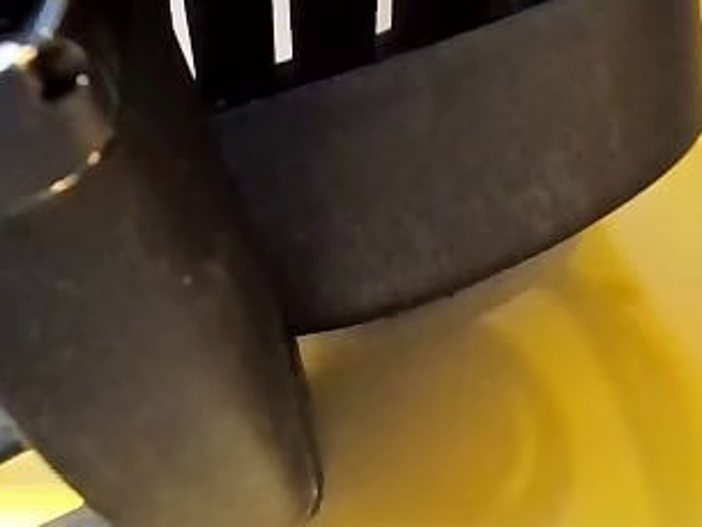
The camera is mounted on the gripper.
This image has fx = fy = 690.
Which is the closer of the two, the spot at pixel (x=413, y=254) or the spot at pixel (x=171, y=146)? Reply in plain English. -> Comparing the spot at pixel (x=413, y=254) with the spot at pixel (x=171, y=146), the nearer to the camera is the spot at pixel (x=171, y=146).
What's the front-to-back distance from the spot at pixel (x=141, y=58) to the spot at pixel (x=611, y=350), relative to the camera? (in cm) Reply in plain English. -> In this image, the spot at pixel (x=611, y=350) is behind the spot at pixel (x=141, y=58) by roughly 7.9 centimetres.
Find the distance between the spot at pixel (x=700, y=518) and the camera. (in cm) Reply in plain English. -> The distance from the camera to the spot at pixel (x=700, y=518) comes out to 10.9 centimetres.
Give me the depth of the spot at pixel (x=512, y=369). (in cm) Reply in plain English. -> Seen from the camera, the spot at pixel (x=512, y=369) lies at a depth of 14.7 centimetres.
